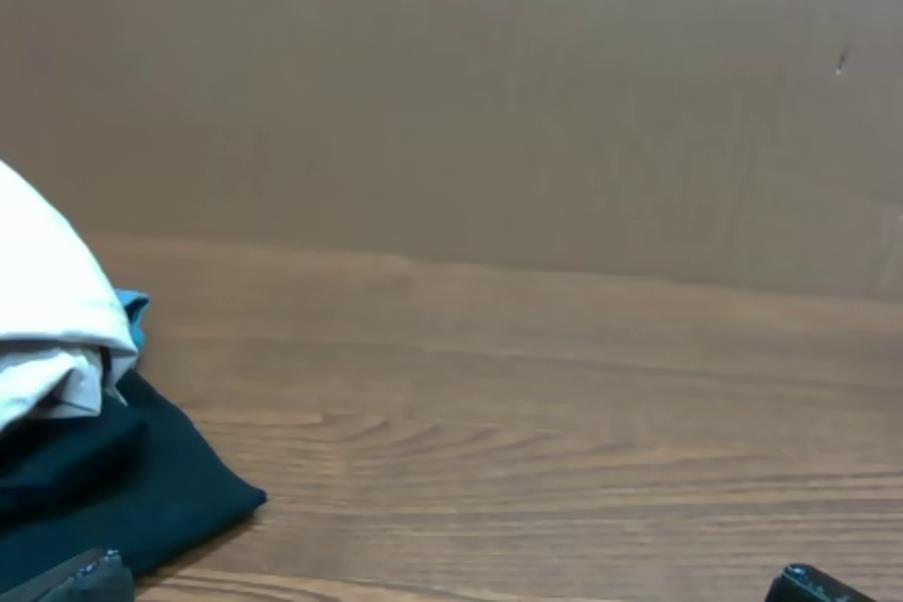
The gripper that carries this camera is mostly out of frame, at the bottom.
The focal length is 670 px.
Q: Relative to my fingertips, how far to the side is the black garment near 114,481?
A: It's 14.9 centimeters left.
Q: How far ahead of your fingertips is the black garment near 114,481, counting only the way the gripper faces?
A: 16.6 centimeters.
